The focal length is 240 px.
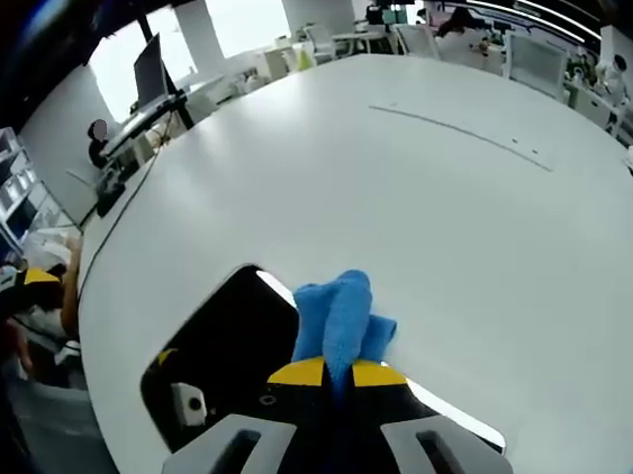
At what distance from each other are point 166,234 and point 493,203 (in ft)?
1.165

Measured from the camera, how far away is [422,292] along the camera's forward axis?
0.142 metres

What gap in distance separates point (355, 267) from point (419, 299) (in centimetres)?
5.0

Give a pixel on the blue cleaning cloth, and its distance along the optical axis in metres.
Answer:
(335, 316), 0.110 metres

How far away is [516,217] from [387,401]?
198mm

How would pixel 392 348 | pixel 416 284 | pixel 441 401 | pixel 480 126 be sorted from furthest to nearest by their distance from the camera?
1. pixel 480 126
2. pixel 416 284
3. pixel 392 348
4. pixel 441 401

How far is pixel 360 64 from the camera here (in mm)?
621

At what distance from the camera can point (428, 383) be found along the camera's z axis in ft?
0.345

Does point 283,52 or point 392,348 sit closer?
point 392,348

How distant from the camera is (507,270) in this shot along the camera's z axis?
133mm

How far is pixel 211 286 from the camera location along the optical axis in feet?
0.603

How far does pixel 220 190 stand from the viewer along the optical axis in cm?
27.5

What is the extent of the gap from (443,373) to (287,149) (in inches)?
11.60

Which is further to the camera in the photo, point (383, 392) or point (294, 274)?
point (294, 274)

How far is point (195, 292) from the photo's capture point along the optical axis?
0.184m

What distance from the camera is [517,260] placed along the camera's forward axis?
5.30 inches

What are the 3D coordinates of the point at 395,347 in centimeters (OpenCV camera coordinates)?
(4.7, 6.5, 12.5)

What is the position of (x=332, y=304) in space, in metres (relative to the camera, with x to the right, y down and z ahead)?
(0.008, 0.034, 0.116)
